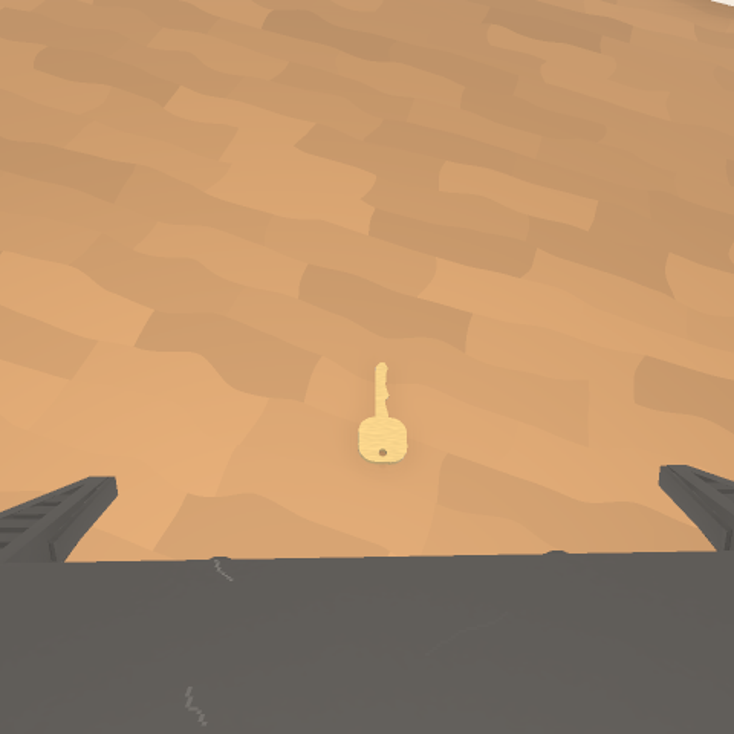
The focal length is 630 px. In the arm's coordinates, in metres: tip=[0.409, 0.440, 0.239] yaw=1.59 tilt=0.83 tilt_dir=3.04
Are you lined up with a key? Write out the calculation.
Key: pixel (381, 428)
Where the gripper would land if lowered vertically: (336, 635)
Offset right in the image ≈ 0.021 m
Offset up in the image ≈ 0.096 m
Image right, in the arm's axes = (cos(yaw), sin(yaw)) = (cos(1.59), sin(1.59)) = (-0.019, 1.000)
Image up, in the arm's axes = (-sin(yaw), cos(yaw)) = (-1.000, -0.019)
Move = offset right · image right + offset up · image up = 0.021 · (-0.019, 1.000) + 0.096 · (-1.000, -0.019) = (-0.096, 0.019) m
Goal = tip + move = (0.409, 0.440) + (-0.096, 0.019) = (0.313, 0.459) m
Distance to move = √((-0.096)² + 0.019²) = 0.098 m
Lined up (within 0.02 m)? 0.098 ≥ 0.02, so no
